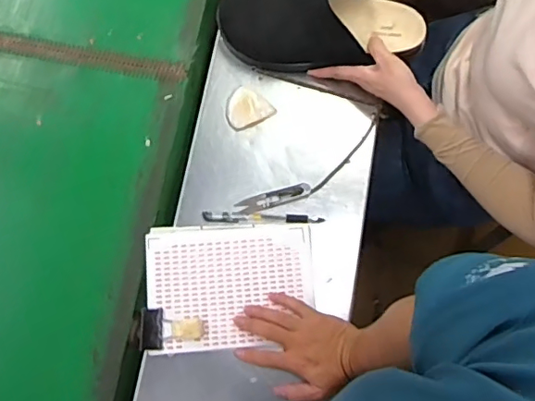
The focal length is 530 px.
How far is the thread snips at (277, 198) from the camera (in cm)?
71.1
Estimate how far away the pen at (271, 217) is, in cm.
69.7
